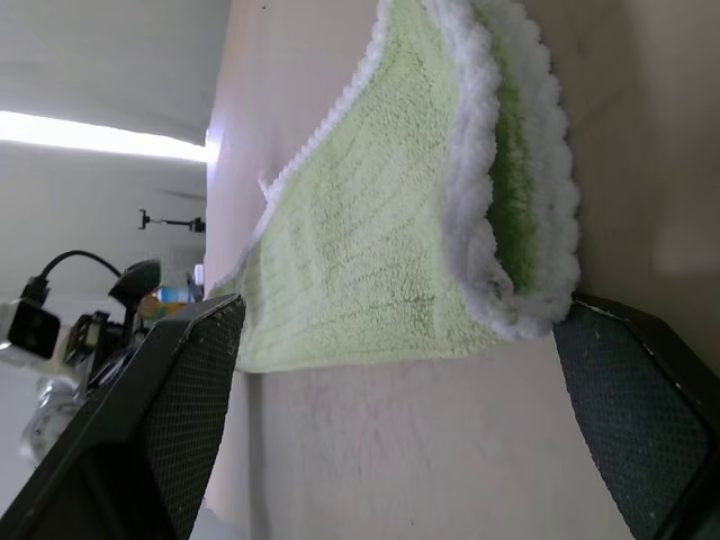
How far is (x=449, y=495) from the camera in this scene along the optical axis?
125mm

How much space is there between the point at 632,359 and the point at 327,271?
5.08 inches

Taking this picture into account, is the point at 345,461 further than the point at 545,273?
Yes

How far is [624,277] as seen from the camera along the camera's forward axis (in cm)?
8.1

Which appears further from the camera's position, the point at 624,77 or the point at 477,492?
the point at 477,492

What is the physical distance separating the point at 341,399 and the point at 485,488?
93 millimetres

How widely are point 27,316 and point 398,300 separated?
346 millimetres

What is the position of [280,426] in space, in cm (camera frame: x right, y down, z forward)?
(-4.8, 10.3, 28.9)

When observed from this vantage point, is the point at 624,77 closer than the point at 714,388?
No

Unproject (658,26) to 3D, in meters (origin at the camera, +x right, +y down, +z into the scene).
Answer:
(0.053, -0.043, 0.077)

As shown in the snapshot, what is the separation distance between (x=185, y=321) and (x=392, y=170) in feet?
0.281

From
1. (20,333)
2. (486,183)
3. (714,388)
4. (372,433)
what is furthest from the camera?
(20,333)

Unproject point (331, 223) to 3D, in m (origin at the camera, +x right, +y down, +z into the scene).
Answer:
(-0.009, -0.019, 0.184)

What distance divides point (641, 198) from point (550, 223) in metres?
0.016

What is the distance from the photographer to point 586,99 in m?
0.087

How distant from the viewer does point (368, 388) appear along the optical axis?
173 millimetres

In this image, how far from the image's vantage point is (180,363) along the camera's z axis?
0.065m

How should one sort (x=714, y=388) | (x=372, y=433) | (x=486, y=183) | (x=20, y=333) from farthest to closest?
(x=20, y=333)
(x=372, y=433)
(x=486, y=183)
(x=714, y=388)

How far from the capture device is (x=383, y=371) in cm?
16.1

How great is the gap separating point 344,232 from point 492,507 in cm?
10.4

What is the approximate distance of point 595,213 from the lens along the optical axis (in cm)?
8.4

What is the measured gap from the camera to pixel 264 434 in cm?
33.7

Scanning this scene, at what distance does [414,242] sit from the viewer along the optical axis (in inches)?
4.84
